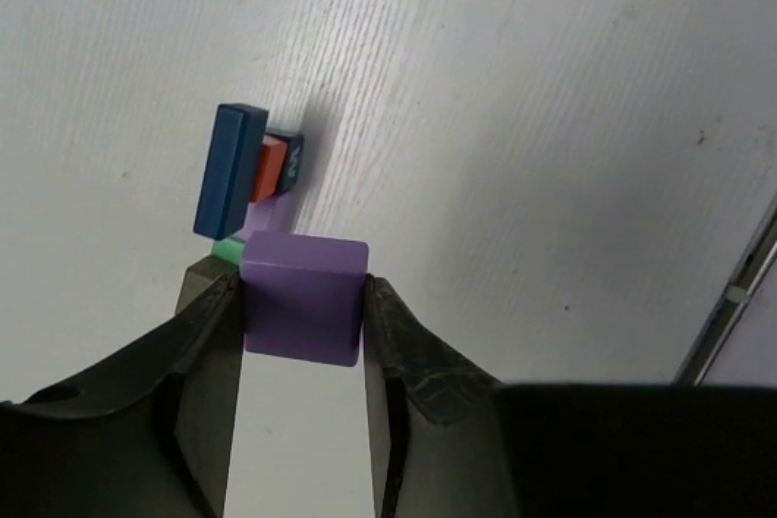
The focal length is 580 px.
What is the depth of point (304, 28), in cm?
32.0
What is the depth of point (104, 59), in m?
0.350
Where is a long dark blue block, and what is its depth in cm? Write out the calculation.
Position in the image: (239, 126)
Edges: (217, 240), (244, 104)
Apparent size = √((244 − 217)² + (240 − 104)²) = 139 px
Physical size ≈ 6.1 cm
Depth = focal length × physical size ÷ apparent size = 580 × 6.1 ÷ 139 = 25.5 cm
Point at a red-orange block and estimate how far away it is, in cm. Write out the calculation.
Position in the image: (271, 148)
Edges: (264, 199), (276, 139)
Apparent size = √((276 − 264)² + (199 − 139)²) = 61 px
Physical size ≈ 3.2 cm
Depth = focal length × physical size ÷ apparent size = 580 × 3.2 ÷ 61 = 30.4 cm
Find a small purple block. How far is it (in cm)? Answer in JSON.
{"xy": [304, 281], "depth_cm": 13.5}
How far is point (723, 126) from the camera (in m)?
0.284
